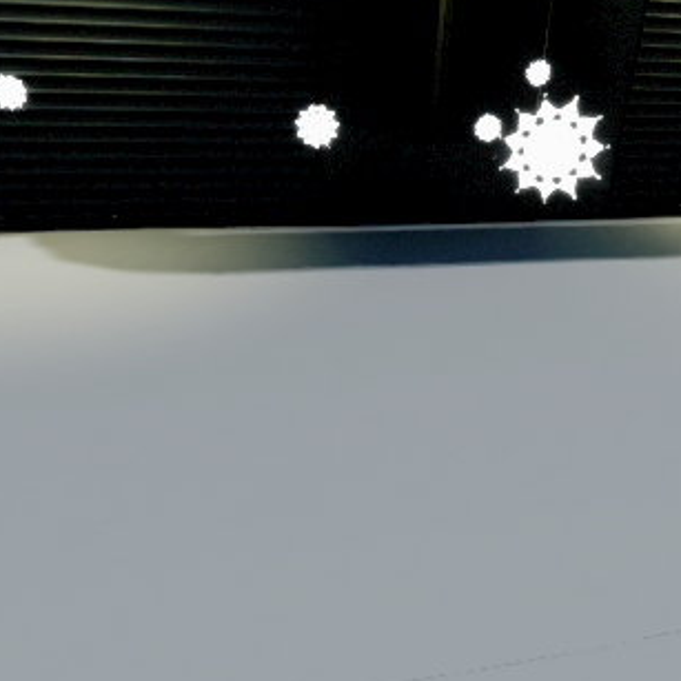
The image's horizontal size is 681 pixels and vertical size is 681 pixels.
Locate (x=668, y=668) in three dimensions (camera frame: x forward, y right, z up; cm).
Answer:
(221, 107, -106)

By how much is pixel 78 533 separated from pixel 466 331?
107 inches

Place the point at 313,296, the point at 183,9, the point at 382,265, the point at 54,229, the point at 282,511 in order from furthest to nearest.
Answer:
the point at 54,229, the point at 183,9, the point at 382,265, the point at 313,296, the point at 282,511

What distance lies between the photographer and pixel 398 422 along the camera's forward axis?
3596 mm

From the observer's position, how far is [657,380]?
4067mm

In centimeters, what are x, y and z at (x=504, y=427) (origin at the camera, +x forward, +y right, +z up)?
(356, 85, -45)

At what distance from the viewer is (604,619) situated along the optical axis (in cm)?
243

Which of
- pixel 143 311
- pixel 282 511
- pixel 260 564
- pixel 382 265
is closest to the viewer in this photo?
pixel 260 564

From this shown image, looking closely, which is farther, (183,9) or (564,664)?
(183,9)

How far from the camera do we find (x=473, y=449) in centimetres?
339

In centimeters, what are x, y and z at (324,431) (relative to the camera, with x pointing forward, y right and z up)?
(350, -6, -45)

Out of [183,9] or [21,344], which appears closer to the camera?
[21,344]

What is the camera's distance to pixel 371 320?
15.6 feet

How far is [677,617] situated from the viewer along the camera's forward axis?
2.44m

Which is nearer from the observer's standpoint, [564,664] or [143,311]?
[564,664]

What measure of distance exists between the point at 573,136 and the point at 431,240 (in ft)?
16.6

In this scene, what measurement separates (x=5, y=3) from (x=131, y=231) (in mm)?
2019

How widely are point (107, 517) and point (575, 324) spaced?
3.26 metres

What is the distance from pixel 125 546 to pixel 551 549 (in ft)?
5.44

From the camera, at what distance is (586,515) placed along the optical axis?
2.94 meters

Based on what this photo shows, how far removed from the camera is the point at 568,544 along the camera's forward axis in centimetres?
278

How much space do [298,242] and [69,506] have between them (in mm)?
3679

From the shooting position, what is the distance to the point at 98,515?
2.91m
